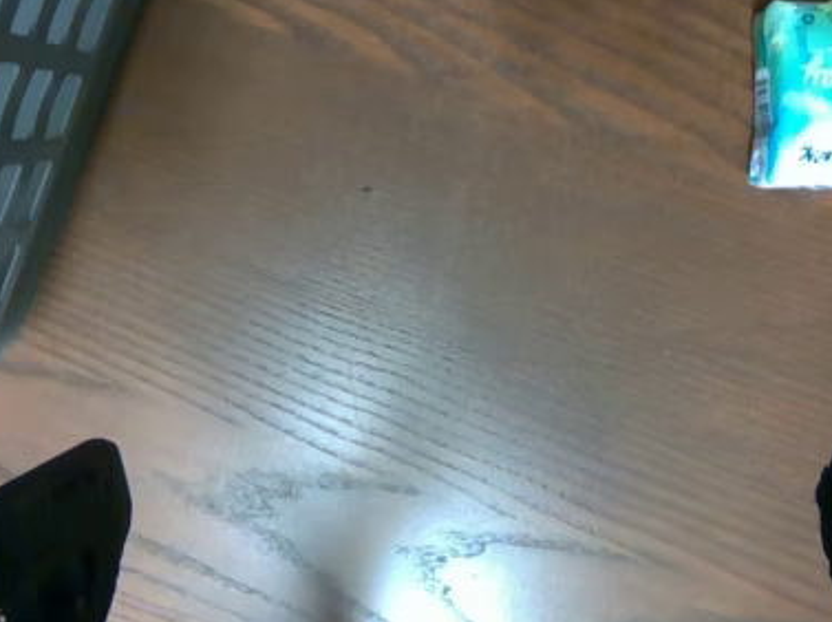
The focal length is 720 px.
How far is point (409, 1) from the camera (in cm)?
31.8
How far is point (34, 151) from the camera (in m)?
0.268
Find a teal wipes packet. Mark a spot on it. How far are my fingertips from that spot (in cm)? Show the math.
Where the fingertips would meet: at (460, 484), depth ≈ 9.5 cm
Teal wipes packet: at (826, 43), depth ≈ 28.2 cm
Ahead = object depth - fingertip depth = 28.2 - 9.5 = 18.7 cm
Right of the fingertips ≈ 14.3 cm
Down from the fingertips ≈ -10.8 cm
Straight-line distance = √(ahead² + right² + down²) = √(18.7² + 14.3² + (-10.8)²) = 25.9 cm
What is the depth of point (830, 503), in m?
0.093
